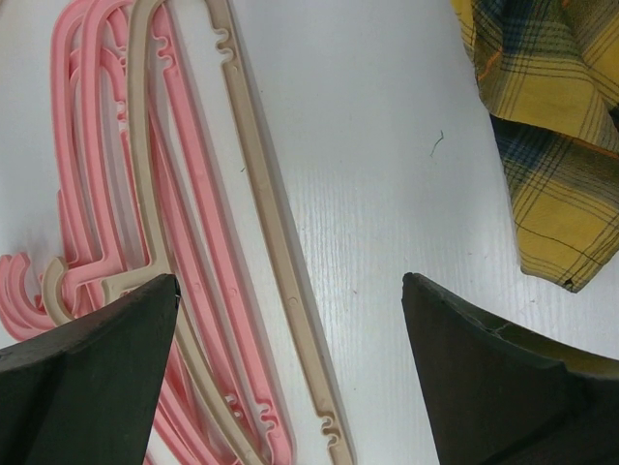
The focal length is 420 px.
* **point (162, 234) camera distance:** 32.3 cm
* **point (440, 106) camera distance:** 26.1 cm
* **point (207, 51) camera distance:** 30.6 cm
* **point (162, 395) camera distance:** 35.0 cm
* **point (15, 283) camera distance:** 36.8 cm
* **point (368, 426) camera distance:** 30.5 cm
